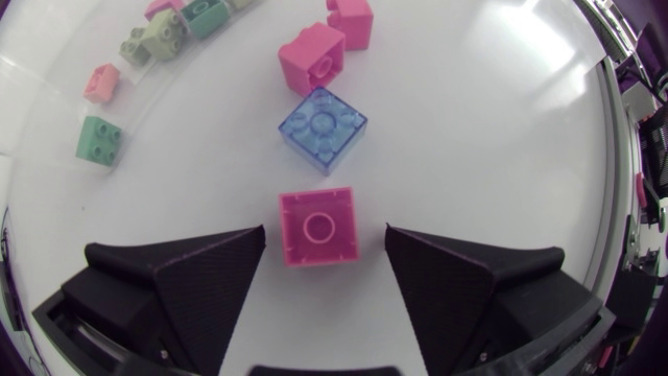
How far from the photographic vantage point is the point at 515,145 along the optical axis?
4.83 inches

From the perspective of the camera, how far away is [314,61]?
10.5 centimetres

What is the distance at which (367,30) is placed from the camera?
123mm

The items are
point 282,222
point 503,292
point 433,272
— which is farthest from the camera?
point 282,222

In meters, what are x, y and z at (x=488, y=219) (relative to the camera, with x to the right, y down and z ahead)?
(0.097, 0.029, 0.113)

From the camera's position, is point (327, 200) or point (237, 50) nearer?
point (327, 200)

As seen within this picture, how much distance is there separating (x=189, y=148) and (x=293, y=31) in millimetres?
107

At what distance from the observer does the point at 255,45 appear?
0.15 m

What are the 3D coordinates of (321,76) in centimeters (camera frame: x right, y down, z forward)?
(-0.1, -5.1, 12.2)

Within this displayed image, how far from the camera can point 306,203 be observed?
0.10 meters

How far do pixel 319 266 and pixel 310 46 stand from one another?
0.11m

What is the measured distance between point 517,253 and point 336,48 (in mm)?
118

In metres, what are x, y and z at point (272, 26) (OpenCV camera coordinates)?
(-0.038, -0.107, 0.150)

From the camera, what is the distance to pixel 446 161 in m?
0.12

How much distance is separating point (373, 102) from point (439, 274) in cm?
10.1

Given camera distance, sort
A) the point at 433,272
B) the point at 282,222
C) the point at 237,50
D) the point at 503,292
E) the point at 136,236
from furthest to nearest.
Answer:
the point at 237,50 → the point at 136,236 → the point at 282,222 → the point at 433,272 → the point at 503,292

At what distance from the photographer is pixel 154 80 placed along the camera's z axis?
0.476 ft

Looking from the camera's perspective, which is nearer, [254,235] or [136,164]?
[254,235]

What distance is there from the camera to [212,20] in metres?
0.14

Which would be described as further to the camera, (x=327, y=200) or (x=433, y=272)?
(x=327, y=200)

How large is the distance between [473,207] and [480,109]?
0.07 m

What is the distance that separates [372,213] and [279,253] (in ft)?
0.17

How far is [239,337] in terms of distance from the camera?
0.10 meters
